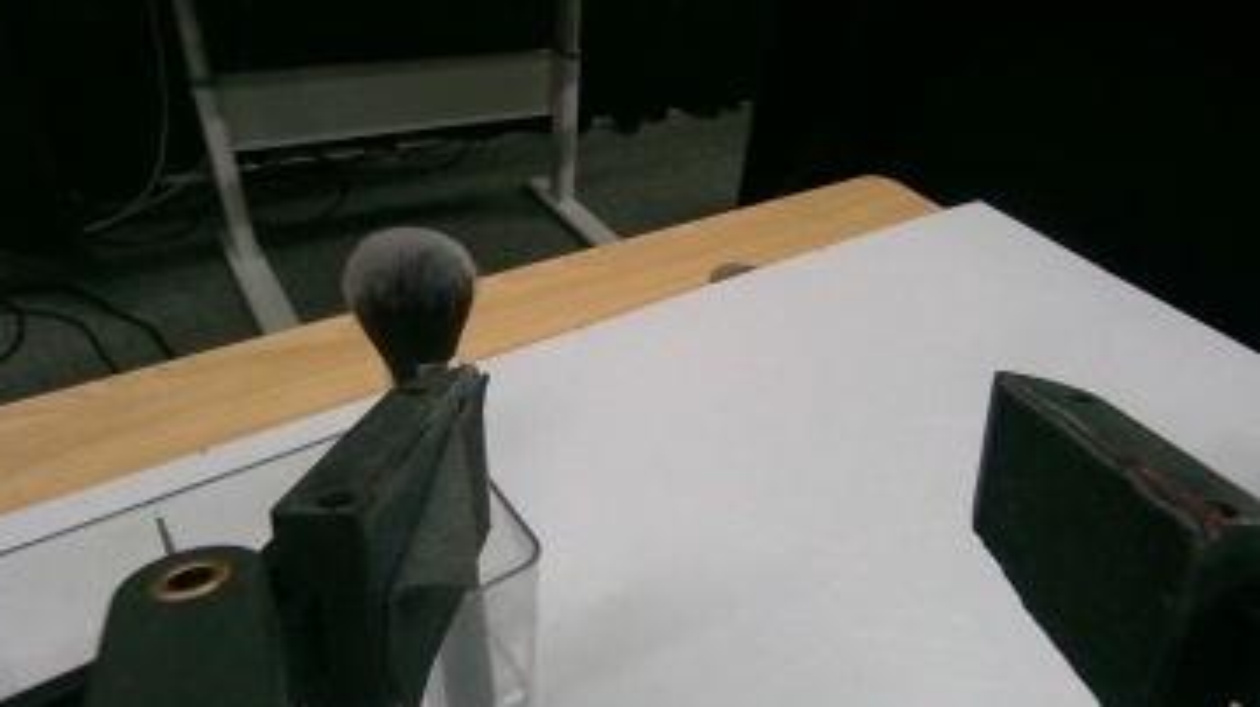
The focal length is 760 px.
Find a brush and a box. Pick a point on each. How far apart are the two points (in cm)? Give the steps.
Brush: at (414, 292), depth ≈ 20.2 cm
Box: at (22, 607), depth ≈ 18.6 cm
Difference in the image plane ≈ 12.2 cm
Depth difference = 20.2 − 18.6 = 1.6 cm
Distance = √(difference in the image plane² + depth difference²) = √(12.2² + 1.6²) = 12.3 cm
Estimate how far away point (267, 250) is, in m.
1.690
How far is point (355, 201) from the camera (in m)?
1.893
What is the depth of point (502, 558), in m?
0.238
